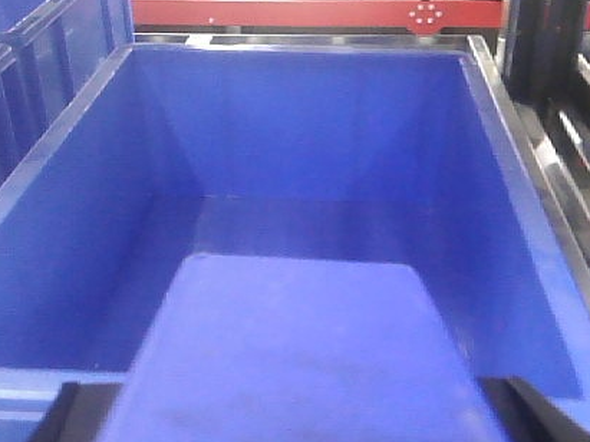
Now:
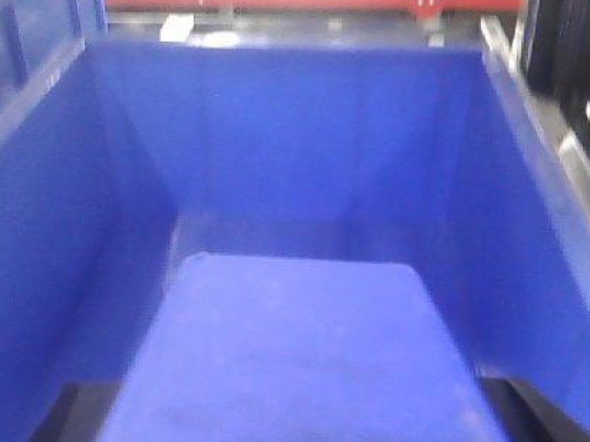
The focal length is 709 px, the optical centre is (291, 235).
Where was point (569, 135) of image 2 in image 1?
[545, 137]
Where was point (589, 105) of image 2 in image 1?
[563, 111]
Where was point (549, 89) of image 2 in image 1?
[527, 97]
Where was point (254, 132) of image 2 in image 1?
[270, 126]
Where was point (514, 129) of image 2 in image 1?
[482, 117]
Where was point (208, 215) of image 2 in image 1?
[229, 198]
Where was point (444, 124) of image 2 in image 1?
[430, 119]
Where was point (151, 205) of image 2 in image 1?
[180, 189]
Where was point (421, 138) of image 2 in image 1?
[411, 131]
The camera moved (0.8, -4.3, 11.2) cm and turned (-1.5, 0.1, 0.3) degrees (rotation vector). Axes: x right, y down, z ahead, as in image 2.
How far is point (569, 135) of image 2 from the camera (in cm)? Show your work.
Same point in image 1: (545, 137)
Lens distortion: small
Corrected for the turn = (545, 137) rotated by (1.5, -0.1, -0.3) degrees = (544, 117)
Shift in x = 544 - 569 = -25 px
Pixels from centre = 544 - 291 = 253 px
Depth = (focal length * move right - pixels from centre * move ahead) / shift = (709 * 0.8 - 253 * 11.2) / (-25) = (567.2 - 2833.6) / (-25) = -2266.4 / (-25) = 90.7 cm
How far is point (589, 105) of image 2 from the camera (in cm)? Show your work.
Same point in image 1: (563, 111)
Lens distortion: small
Corrected for the turn = (563, 111) rotated by (1.5, -0.1, -0.3) degrees = (562, 90)
Shift in x = 562 - 589 = -27 px
Pixels from centre = 562 - 291 = 271 px
Depth = (focal length * move right - pixels from centre * move ahead) / shift = (709 * 0.8 - 271 * 11.2) / (-27) = (567.2 - 3035.2) / (-27) = -2468 / (-27) = 91.4 cm
